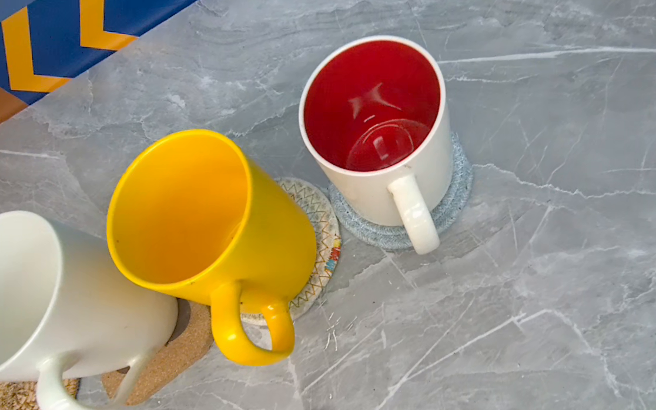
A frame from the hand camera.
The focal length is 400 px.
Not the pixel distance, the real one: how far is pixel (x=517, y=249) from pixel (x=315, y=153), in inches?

6 in

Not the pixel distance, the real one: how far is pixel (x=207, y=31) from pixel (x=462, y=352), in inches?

14 in

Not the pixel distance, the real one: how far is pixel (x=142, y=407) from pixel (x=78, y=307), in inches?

5 in

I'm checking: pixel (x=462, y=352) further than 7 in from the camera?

yes

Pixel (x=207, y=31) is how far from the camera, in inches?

17 in

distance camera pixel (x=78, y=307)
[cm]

23 cm

